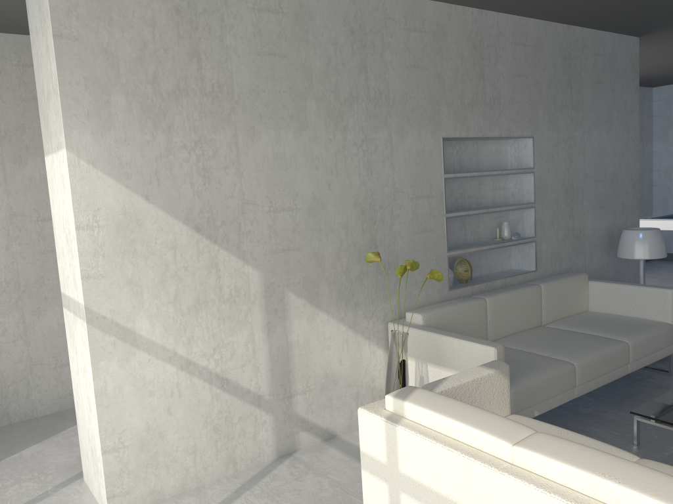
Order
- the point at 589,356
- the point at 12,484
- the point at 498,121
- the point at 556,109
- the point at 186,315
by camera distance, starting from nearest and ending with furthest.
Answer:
the point at 186,315 < the point at 12,484 < the point at 589,356 < the point at 498,121 < the point at 556,109

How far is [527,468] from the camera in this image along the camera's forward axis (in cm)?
165

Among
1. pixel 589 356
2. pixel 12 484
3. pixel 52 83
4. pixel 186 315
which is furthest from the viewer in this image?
pixel 589 356

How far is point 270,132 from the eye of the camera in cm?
297

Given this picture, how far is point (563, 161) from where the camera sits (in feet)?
14.6

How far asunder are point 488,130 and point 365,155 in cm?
108

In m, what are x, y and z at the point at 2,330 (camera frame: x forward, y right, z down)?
(3.76, -2.16, 0.51)

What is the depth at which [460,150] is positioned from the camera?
13.4 feet

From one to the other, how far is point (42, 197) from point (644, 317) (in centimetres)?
415

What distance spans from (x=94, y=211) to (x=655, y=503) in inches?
88.4

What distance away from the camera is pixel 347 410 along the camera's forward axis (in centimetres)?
336

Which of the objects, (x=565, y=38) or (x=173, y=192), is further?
(x=565, y=38)

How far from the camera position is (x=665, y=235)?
846 centimetres

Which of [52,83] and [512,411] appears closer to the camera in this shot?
[52,83]

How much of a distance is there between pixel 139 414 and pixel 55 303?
166cm

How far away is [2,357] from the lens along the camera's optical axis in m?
3.77

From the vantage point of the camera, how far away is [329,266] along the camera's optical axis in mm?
3229

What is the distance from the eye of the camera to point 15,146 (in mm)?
3741

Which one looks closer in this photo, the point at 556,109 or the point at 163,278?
the point at 163,278

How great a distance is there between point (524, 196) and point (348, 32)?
1910mm

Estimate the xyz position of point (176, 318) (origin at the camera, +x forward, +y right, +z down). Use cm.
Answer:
(274, -75, 31)

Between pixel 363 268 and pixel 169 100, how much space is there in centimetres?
141

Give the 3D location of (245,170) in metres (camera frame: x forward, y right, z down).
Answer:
(2.90, -0.45, -0.40)
